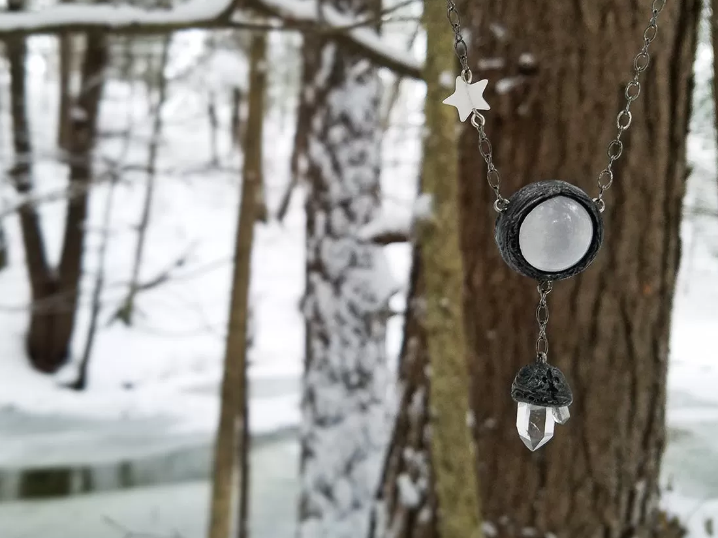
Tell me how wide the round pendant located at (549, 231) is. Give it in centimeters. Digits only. 2.4
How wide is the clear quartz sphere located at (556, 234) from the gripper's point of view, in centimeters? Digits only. 1.7
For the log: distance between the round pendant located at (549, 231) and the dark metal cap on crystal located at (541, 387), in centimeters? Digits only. 3.5
